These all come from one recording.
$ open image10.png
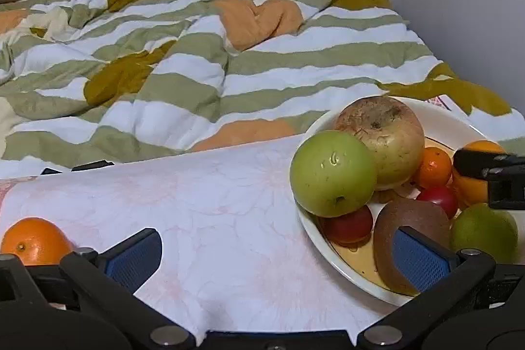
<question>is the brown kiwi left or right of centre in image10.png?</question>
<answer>Right</answer>
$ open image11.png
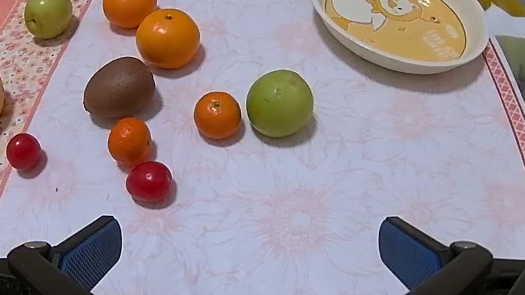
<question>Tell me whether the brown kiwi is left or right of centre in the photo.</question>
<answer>Left</answer>
